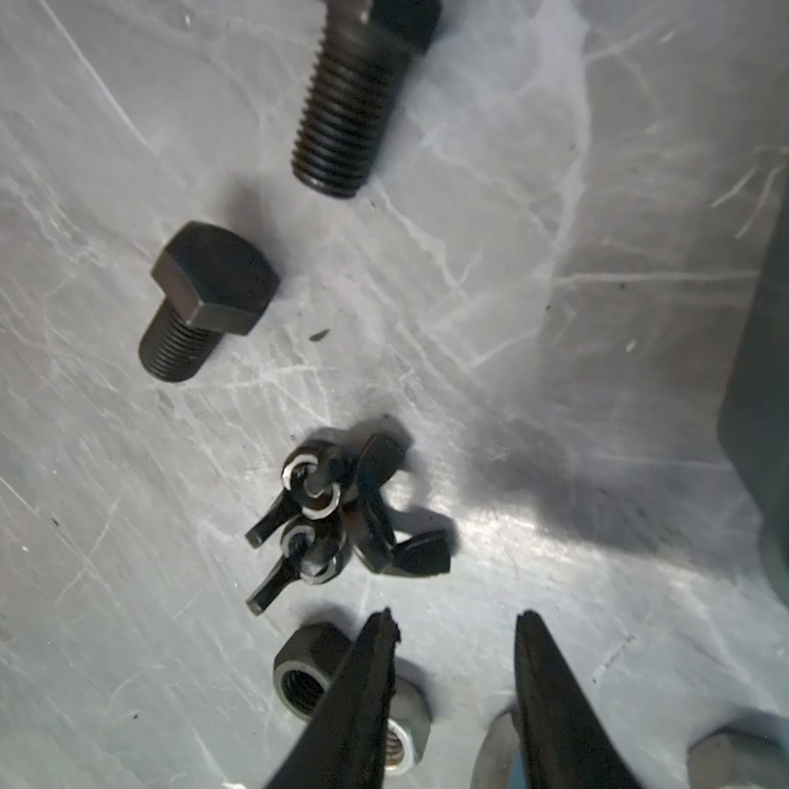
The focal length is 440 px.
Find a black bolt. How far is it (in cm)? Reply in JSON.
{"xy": [215, 277], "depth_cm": 10.0}
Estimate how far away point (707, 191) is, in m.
0.09
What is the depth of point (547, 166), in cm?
9.3
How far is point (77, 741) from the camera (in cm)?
20.9
